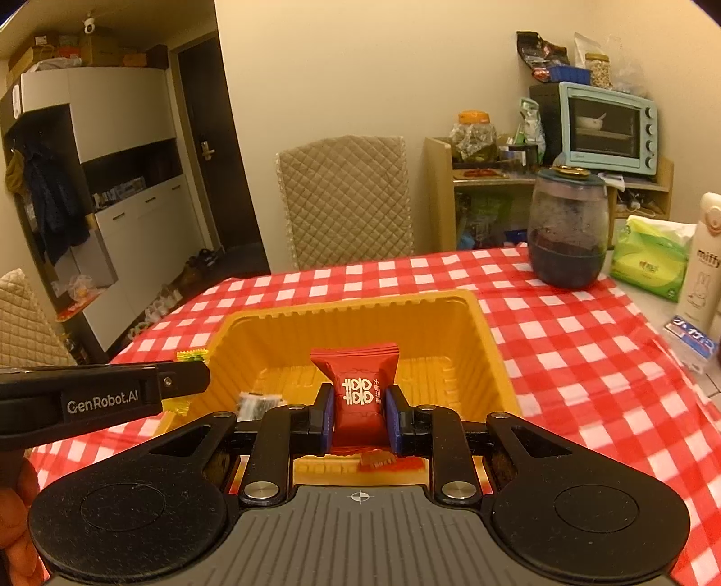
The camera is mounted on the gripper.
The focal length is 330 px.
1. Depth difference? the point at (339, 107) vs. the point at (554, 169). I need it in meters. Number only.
0.738
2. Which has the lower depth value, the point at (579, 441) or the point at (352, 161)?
point at (579, 441)
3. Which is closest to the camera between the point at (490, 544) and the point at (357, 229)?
point at (490, 544)
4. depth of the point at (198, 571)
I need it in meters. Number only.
0.035
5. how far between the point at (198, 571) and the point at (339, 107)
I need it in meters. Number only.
1.385
